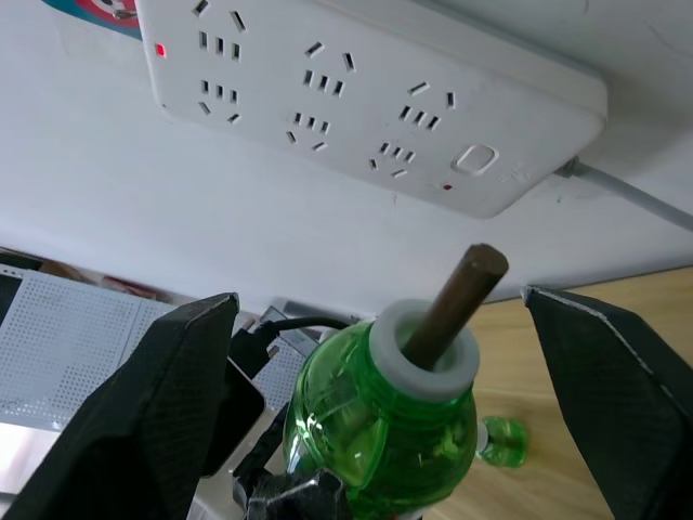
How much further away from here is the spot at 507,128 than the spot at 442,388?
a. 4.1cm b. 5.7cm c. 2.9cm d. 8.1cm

d

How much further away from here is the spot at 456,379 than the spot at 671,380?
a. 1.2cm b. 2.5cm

b

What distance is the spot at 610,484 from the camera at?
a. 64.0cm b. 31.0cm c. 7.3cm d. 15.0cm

c

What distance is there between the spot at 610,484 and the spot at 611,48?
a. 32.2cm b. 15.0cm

b

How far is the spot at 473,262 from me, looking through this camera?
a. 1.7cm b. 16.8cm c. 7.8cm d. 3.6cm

c

